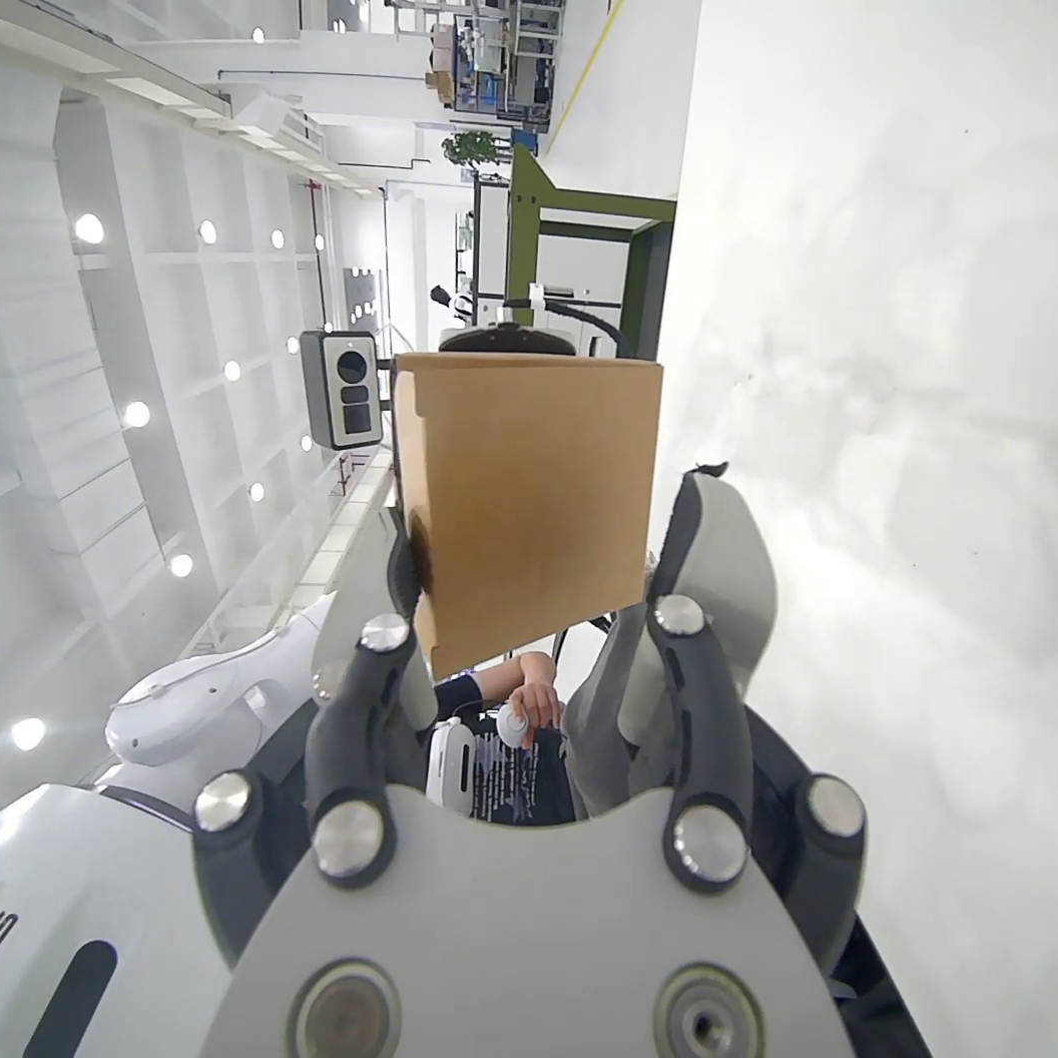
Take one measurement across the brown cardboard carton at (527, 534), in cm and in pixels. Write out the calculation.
Real span ≈ 7.9 cm
Edges: (527, 356), (527, 641)
Apparent span = 641 - 356 = 285 px
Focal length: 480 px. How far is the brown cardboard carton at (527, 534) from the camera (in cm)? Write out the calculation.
Distance = focal length × real span / apparent span = 480 × 7.9 / 285 = 13.3 cm
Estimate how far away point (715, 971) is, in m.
0.045
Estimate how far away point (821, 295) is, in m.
0.292
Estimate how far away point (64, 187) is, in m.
2.998
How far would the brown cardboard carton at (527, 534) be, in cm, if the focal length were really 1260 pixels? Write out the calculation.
Distance = focal length × real span / apparent span = 1260 × 7.9 / 285 = 34.9 cm
